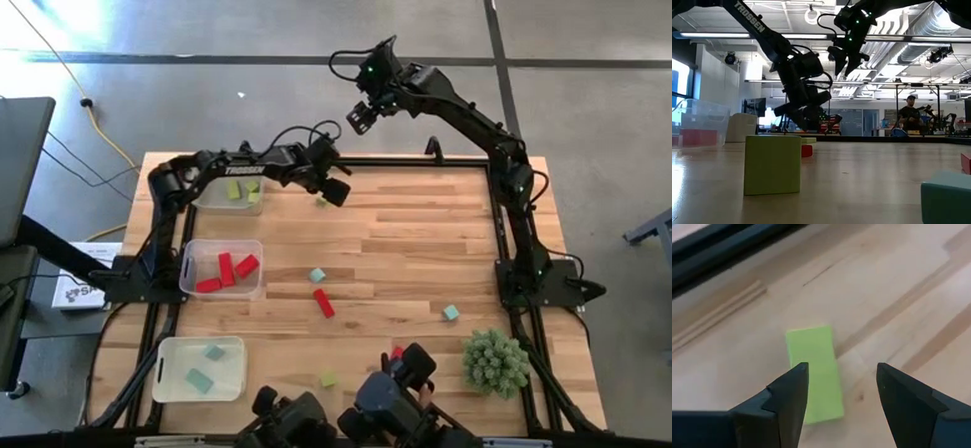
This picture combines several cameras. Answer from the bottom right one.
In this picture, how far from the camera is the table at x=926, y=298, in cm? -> 16.3
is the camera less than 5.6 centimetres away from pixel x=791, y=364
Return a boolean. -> False
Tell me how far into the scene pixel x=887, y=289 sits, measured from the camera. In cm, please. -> 15.9
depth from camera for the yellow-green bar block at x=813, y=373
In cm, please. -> 13.3
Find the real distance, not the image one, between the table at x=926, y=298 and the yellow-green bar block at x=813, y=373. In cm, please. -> 11.1
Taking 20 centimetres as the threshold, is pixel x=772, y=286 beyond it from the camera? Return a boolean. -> False
